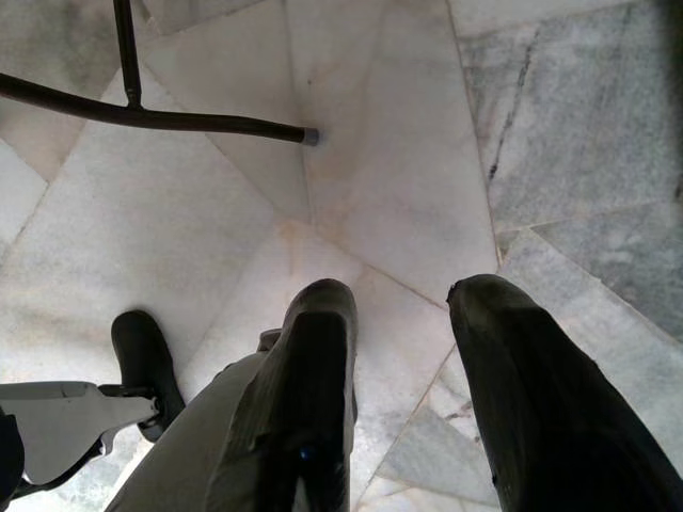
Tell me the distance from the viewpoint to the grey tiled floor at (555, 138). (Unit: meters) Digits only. 0.627
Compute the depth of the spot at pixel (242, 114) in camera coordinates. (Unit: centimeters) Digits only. 63.8
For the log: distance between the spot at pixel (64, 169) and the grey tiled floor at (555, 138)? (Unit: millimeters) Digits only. 731
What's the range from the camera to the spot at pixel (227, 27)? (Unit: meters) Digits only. 0.638
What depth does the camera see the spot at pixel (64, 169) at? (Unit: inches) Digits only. 25.4
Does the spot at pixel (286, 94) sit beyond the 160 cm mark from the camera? no
